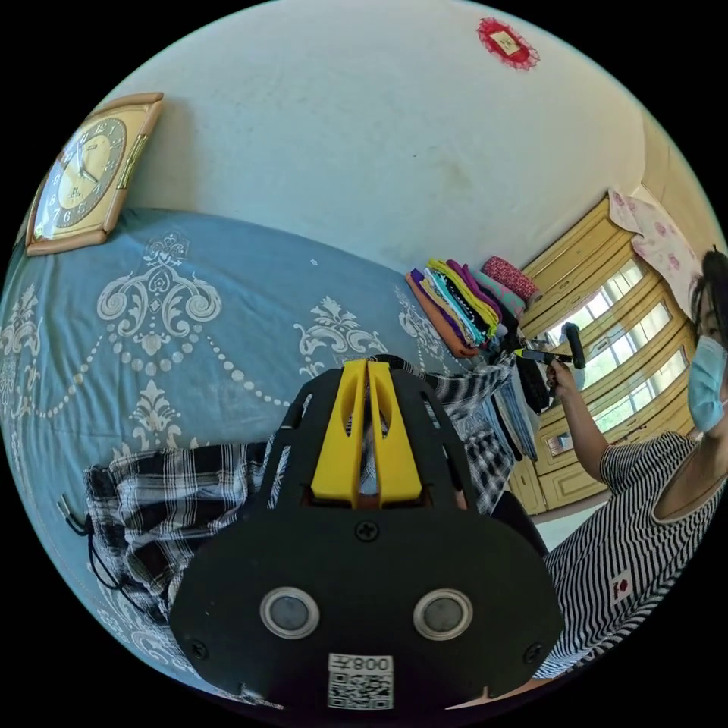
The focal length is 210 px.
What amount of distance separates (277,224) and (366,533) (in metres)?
0.701

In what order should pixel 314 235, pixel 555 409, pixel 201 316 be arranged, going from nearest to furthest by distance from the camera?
pixel 201 316
pixel 314 235
pixel 555 409

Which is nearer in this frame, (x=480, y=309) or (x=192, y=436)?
(x=192, y=436)

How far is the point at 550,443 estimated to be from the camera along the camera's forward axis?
1236mm

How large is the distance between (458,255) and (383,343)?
76.5 centimetres

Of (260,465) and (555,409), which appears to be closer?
(260,465)

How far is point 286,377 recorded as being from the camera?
0.332 m

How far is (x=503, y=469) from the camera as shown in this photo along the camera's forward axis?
0.581 metres

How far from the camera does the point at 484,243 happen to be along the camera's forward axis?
2.957 ft

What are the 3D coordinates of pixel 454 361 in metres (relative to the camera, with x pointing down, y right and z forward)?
(-0.036, 0.327, 0.767)

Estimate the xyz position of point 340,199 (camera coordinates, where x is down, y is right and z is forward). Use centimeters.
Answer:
(-51.8, -8.3, 51.7)

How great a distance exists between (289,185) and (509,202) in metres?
0.970

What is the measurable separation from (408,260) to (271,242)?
1.928ft

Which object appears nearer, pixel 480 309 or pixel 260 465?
pixel 260 465

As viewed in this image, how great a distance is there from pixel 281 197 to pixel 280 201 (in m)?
0.011

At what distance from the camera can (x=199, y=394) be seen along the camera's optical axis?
0.233 metres

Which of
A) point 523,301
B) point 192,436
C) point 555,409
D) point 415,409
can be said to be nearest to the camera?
point 415,409

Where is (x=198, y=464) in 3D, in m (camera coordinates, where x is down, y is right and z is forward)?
(0.109, -0.198, 0.185)

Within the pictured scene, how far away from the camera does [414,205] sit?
2.021 feet

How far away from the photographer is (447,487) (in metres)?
0.061

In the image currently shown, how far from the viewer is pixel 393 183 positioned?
0.521 meters

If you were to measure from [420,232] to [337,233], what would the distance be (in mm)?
350

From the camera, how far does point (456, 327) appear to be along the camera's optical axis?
76.2cm
